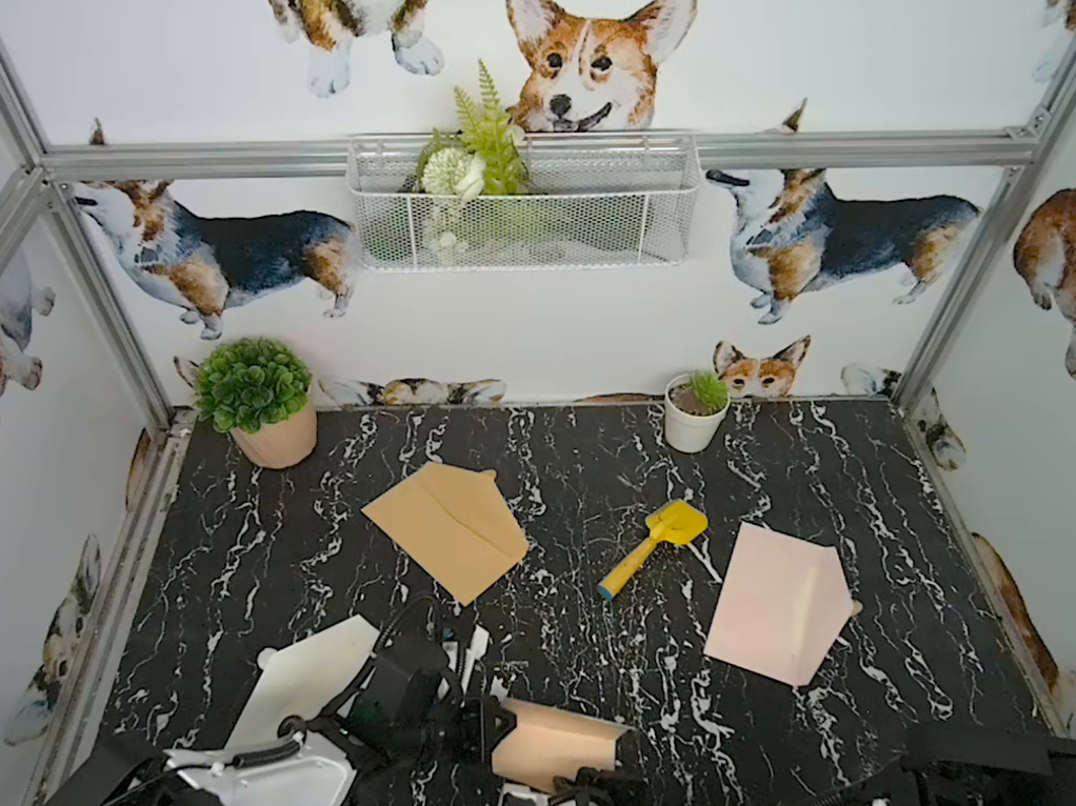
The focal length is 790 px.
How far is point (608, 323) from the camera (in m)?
1.17
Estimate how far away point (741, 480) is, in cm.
115.6
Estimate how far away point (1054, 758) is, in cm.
47.8
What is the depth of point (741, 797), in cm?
86.1
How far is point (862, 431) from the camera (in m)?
1.22
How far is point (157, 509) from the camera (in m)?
1.15
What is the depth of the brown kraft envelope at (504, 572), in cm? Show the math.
Endpoints: (478, 602), (531, 543)
Real span ≈ 10.7 cm
Span in the image = √((531 - 478)² + (602 - 543)²) = 79 px
Distance = focal length × real span / span in the image = 790 × 10.7 / 79 = 107.0 cm
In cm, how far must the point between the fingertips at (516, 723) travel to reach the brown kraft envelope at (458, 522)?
31.1
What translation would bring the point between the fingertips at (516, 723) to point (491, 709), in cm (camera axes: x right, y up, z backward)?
-2.7, 4.2, 9.0
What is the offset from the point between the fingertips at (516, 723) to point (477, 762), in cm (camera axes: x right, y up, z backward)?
-4.0, -0.6, 10.3
